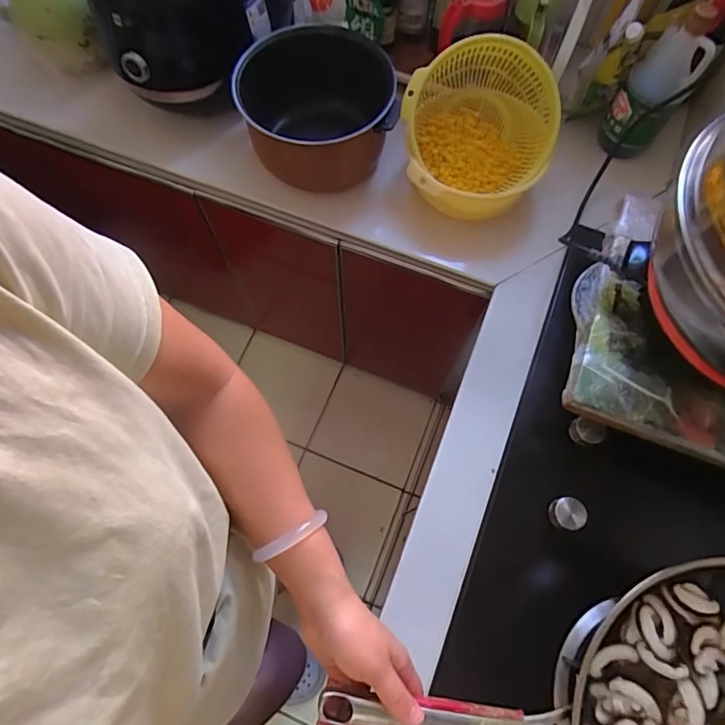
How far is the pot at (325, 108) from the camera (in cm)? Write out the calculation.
Opposite edges: (234, 105), (400, 105)
Actual size ~ 26.8 cm
Size in the image = 400 - 234 = 166 px
Focal length ~ 480 px
Distance = focal length * actual size / size in the image = 480 * 26.8 / 166 = 77.5 cm
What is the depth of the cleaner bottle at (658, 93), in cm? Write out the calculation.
Opposite edges: (703, 35), (609, 152)
Actual size ~ 22.8 cm
Size in the image = sqrt((703 - 609)**2 + (152 - 35)**2) = 150 px
Distance = focal length * actual size / size in the image = 480 * 22.8 / 150 = 73.0 cm
